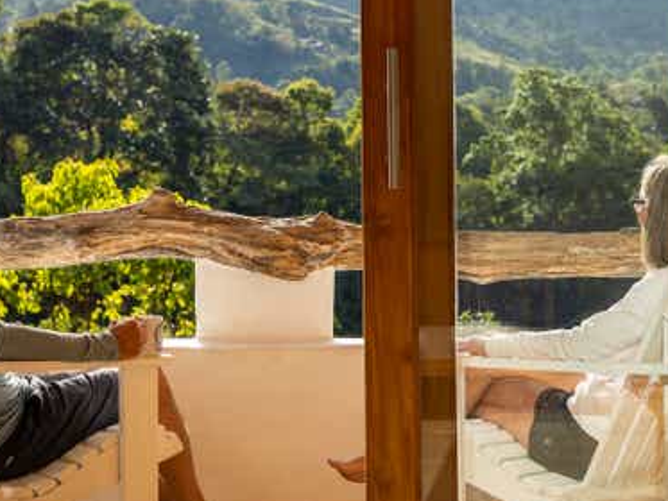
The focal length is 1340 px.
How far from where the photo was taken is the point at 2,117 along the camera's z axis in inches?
653

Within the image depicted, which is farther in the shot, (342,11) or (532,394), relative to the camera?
(342,11)

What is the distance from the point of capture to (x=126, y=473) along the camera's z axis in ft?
11.9

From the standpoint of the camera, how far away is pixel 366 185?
2.79 metres

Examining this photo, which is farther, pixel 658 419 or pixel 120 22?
pixel 120 22

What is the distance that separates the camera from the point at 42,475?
3.59 metres

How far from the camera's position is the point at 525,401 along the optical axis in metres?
2.80

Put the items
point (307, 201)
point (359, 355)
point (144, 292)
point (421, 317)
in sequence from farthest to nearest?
point (307, 201) > point (144, 292) > point (359, 355) > point (421, 317)

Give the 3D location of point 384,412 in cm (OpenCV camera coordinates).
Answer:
(10, 33, 277)

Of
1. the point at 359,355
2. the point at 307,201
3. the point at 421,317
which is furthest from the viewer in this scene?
the point at 307,201

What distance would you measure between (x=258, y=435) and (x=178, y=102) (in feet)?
43.2

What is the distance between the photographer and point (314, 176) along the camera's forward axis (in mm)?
16864

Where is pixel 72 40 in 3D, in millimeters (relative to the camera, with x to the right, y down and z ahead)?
(-3385, -2722, 17209)

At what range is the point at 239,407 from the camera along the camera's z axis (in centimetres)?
431

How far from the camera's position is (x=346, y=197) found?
16.8 metres

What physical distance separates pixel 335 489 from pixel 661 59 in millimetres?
1957

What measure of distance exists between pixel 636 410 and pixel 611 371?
0.31ft

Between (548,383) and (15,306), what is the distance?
9398 mm

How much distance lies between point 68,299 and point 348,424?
8.50 m

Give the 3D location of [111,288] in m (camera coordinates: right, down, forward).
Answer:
(-1.94, 0.34, 11.76)

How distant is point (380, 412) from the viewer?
9.08ft

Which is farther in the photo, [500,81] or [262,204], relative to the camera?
[262,204]

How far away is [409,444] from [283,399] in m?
1.56
